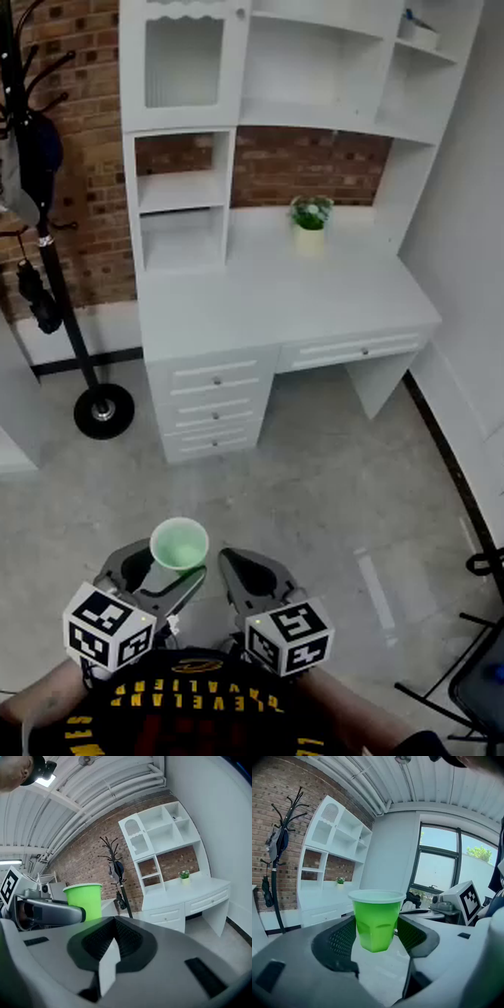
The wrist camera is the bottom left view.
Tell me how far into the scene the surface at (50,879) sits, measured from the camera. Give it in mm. 2073 mm
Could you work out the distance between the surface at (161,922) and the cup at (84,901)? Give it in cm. 79.2 cm
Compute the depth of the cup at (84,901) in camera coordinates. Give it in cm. 9.2 cm
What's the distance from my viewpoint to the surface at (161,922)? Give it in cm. 66.0 cm
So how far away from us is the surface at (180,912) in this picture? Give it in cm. 59.8 cm
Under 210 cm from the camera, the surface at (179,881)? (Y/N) Y
